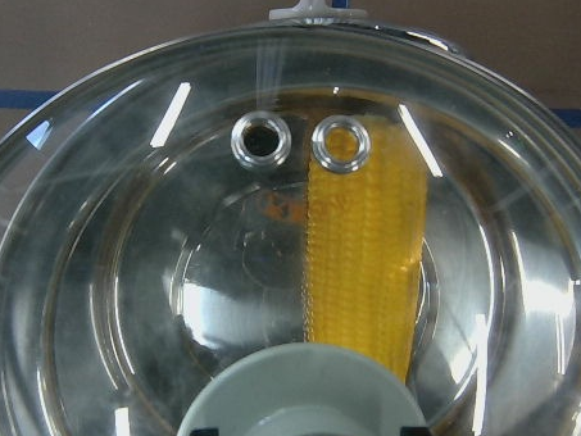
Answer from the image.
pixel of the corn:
(359, 254)
